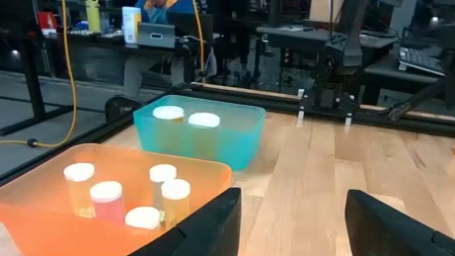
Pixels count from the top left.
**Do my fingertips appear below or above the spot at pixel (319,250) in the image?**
Above.

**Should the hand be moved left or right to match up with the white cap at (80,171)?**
Left.

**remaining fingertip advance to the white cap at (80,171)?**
19.6 cm.

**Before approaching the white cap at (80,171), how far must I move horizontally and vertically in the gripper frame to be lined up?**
Left by 19.8 cm, down by 7.4 cm.

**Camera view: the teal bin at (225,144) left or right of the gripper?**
Left.

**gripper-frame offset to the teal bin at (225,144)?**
Left by 7.0 cm, down by 9.5 cm, forward by 33.9 cm.

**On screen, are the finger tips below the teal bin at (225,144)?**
Yes.

